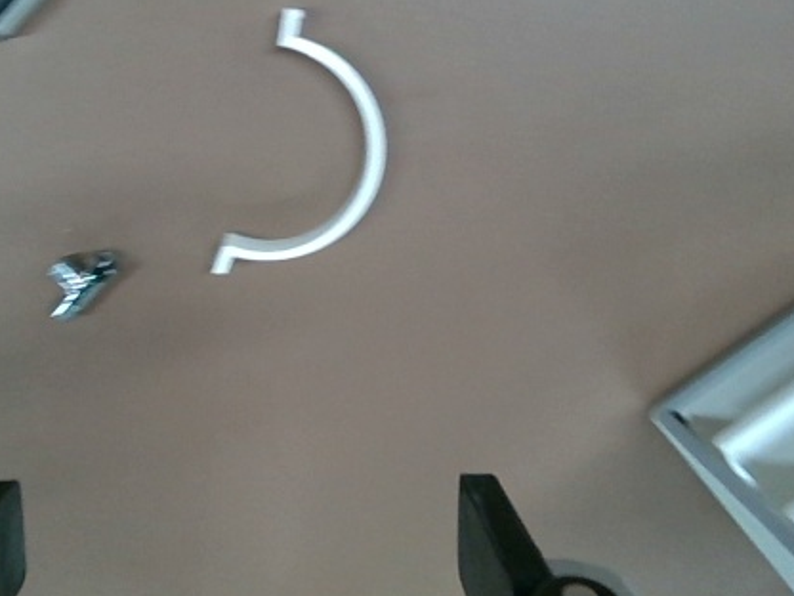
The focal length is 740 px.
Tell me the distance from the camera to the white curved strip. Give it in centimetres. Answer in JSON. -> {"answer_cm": 54.2}
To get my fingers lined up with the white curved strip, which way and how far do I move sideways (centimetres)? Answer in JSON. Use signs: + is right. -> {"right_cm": -3.0}
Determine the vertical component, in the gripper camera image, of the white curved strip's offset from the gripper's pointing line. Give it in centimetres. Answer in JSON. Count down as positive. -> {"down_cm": -0.6}
